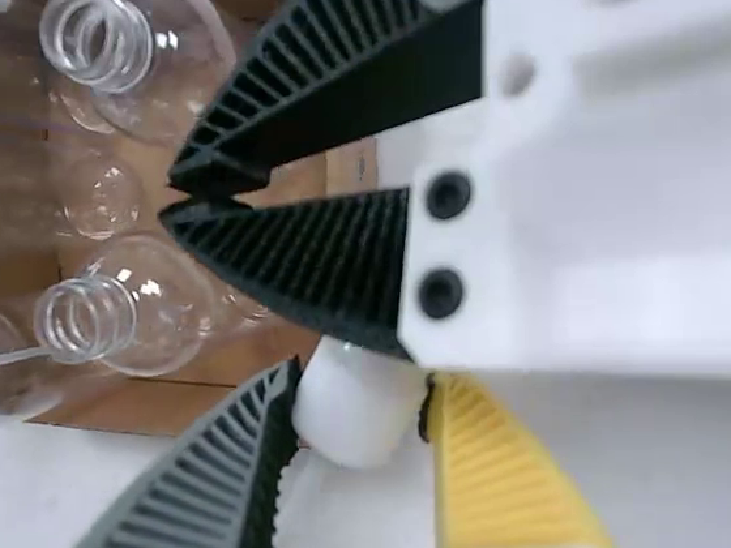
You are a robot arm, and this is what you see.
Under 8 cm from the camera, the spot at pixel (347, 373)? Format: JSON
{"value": false}
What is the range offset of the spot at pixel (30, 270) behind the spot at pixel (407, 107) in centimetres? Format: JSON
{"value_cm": 16.8}
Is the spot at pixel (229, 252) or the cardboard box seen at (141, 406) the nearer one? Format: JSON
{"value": "spot at pixel (229, 252)"}
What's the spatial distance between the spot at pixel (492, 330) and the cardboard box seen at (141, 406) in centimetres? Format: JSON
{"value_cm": 21.6}
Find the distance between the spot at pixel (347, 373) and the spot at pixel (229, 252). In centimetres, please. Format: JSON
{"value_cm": 3.2}
